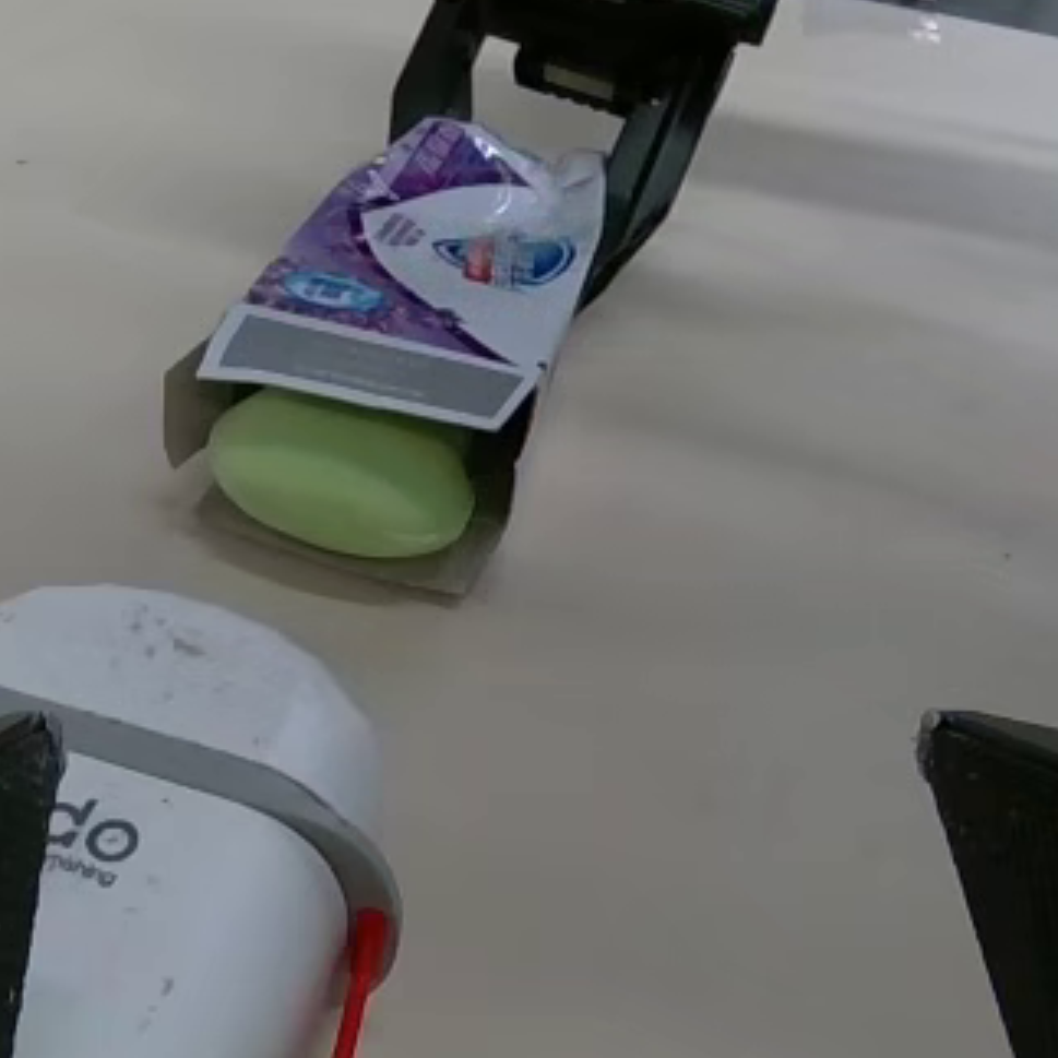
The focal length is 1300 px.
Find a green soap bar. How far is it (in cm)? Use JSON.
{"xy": [345, 483], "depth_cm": 24.5}
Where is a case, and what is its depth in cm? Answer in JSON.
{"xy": [106, 948], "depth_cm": 13.4}
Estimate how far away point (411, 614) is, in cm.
24.1
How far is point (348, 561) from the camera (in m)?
0.25
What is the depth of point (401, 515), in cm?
24.5
